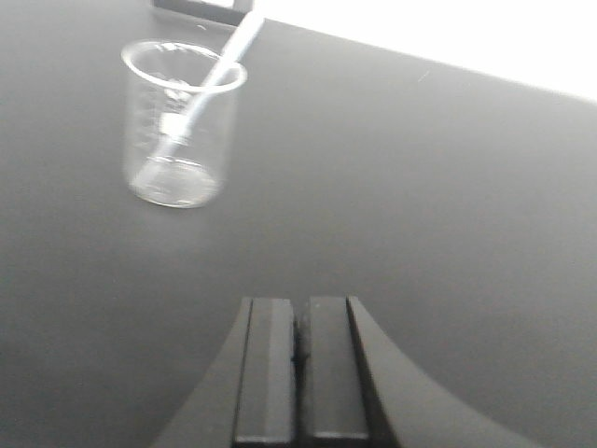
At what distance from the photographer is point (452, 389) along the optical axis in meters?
0.254

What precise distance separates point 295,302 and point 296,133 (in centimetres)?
22.2

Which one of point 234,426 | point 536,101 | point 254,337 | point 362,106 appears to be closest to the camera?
point 234,426

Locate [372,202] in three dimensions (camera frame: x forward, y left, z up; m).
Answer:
(0.389, -0.064, 0.006)

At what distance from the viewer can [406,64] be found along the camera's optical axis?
73.6 cm

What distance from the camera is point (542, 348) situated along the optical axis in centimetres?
29.7

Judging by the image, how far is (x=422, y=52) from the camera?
0.800m

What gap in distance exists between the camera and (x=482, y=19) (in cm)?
76.8

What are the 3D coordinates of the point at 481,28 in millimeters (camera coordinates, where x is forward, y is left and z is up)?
(776, -309, 304)

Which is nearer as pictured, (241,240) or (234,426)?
(234,426)

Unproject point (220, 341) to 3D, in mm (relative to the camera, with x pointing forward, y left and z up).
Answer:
(241, 40, -69)

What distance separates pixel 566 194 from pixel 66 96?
50.7 cm

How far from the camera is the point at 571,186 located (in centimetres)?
52.3

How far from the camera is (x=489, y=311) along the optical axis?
314mm

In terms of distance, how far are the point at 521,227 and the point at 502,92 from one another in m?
0.406

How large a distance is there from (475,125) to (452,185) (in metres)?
0.192

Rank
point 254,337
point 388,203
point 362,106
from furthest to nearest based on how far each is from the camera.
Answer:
1. point 362,106
2. point 388,203
3. point 254,337

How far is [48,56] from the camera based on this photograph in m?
0.451

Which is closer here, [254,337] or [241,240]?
[254,337]

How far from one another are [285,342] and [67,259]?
206 mm

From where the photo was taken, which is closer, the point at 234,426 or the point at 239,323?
the point at 234,426

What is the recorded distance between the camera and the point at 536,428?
24.6 cm

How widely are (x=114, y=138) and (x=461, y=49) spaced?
25.49 inches
